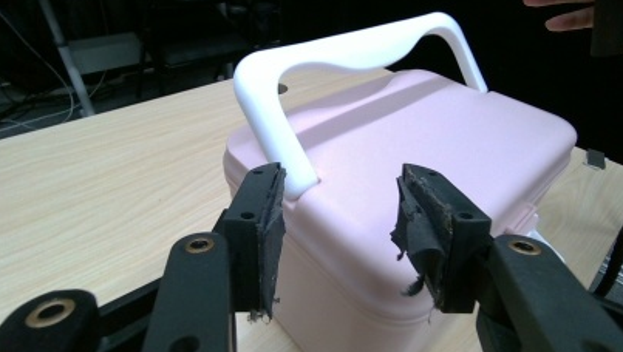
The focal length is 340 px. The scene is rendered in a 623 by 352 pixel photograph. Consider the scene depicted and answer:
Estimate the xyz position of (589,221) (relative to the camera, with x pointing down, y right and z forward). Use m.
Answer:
(0.052, 0.318, 0.378)

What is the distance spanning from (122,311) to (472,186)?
0.178 m

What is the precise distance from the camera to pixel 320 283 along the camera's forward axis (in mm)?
175

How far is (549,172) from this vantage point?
0.728 feet

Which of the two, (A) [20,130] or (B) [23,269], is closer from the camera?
(B) [23,269]

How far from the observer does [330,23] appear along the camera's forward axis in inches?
54.92

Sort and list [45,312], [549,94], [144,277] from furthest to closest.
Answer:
[549,94]
[144,277]
[45,312]

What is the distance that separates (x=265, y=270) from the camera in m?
0.077

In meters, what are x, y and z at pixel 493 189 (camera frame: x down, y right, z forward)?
(0.007, 0.102, 0.186)

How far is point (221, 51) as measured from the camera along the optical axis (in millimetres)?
1366

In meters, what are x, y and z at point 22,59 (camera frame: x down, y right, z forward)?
(-0.560, -1.386, 1.606)

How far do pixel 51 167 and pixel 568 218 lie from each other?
2.029 feet

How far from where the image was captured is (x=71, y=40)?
146.7 cm

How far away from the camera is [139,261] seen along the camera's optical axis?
312 mm

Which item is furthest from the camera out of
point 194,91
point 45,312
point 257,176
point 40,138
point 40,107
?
point 40,107

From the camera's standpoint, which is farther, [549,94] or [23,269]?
[549,94]

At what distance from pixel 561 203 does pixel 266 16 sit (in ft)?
6.439

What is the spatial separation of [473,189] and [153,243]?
0.290 meters

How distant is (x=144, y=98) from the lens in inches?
72.09

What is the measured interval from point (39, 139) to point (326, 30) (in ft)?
3.942

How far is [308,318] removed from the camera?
0.212 metres

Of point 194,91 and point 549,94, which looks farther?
point 549,94

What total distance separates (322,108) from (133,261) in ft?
0.743
